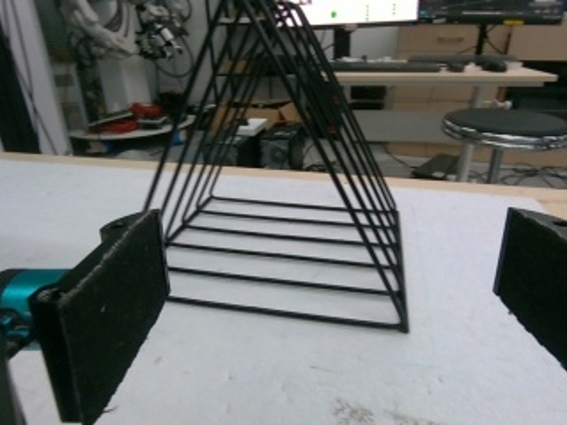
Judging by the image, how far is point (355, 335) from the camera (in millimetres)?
227

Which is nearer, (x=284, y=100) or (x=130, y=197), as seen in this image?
(x=130, y=197)

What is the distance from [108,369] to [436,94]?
2.412m

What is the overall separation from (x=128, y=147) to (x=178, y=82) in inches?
34.32

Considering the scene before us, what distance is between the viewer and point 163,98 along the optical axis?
313.8cm

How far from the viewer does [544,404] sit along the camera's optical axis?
7.11 inches

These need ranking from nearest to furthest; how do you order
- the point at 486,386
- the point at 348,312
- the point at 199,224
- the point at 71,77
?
the point at 486,386 < the point at 348,312 < the point at 199,224 < the point at 71,77

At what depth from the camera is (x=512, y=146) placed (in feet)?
2.994

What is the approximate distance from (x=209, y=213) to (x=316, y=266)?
0.135 meters

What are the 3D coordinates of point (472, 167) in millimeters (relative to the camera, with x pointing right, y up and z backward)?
(1076, 257, -2166)

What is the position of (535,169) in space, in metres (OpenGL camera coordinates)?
(1.488, 0.255, -2.225)

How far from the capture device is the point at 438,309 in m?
0.245

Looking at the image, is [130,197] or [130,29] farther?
[130,29]

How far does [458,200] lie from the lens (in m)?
0.393

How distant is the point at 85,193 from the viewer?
1.385ft

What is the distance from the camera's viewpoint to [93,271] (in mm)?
68

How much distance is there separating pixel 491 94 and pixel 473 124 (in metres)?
1.440
